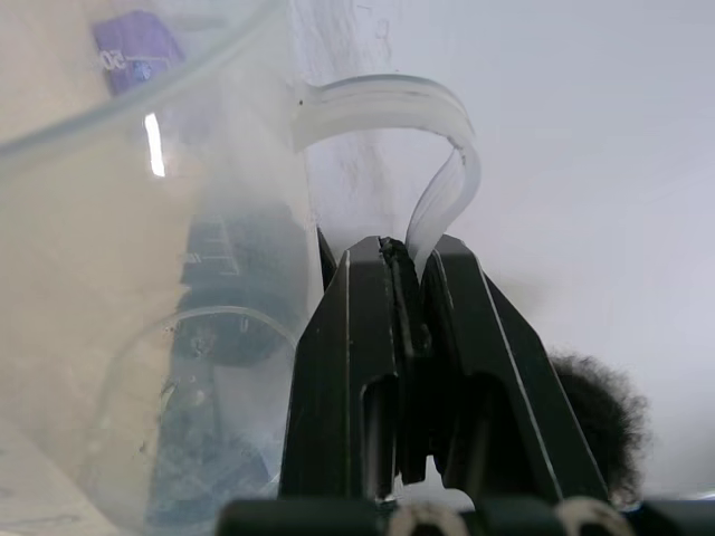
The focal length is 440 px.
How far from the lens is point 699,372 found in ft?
2.974

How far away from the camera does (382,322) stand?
0.062 metres

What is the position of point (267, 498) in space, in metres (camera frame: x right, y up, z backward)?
(-0.012, -0.030, -0.056)

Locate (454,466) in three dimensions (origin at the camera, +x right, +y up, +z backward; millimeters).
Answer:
(14, -30, -65)

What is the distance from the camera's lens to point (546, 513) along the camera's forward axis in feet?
0.183

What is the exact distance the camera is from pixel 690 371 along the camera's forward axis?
0.902 meters

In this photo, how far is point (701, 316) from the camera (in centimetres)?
84.9

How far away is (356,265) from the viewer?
7.2 centimetres

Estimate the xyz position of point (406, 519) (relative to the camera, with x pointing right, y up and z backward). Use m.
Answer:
(0.006, -0.033, -0.056)

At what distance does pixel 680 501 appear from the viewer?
0.190ft

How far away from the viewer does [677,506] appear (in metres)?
0.057

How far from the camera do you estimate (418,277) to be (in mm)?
72

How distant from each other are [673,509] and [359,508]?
0.134ft
